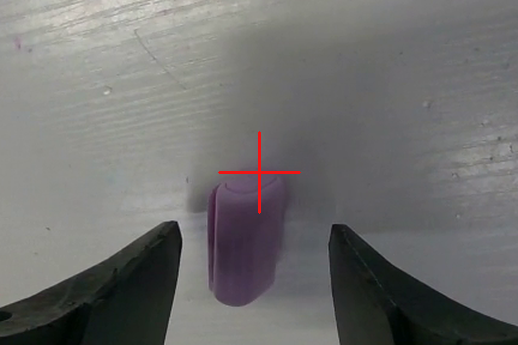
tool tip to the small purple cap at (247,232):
0.4 cm
